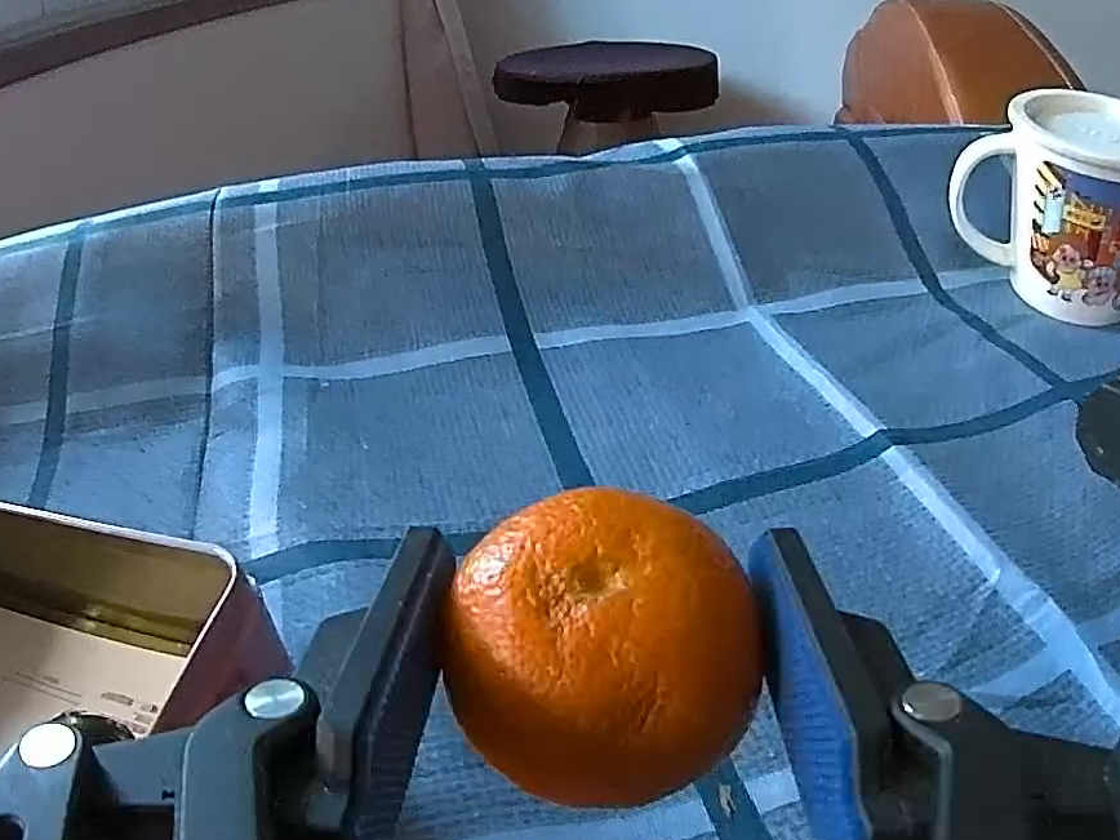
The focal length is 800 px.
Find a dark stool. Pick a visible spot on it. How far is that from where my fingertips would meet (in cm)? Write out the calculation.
Where the fingertips would meet: pixel (593, 549), depth ≈ 13.1 cm
Dark stool: pixel (612, 90), depth ≈ 196.2 cm
Forward = object depth − fingertip depth = 196.2 − 13.1 = 183.1 cm
Right of the fingertips ≈ 4.5 cm
Down from the fingertips ≈ -67.8 cm
Straight-line distance = √(forward² + right² + down²) = √(183.1² + 4.5² + (-67.8)²) = 195.3 cm
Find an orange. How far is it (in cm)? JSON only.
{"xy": [598, 621], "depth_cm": 9.5}
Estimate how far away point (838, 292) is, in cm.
36.5
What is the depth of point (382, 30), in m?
2.15
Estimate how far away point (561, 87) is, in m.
1.97
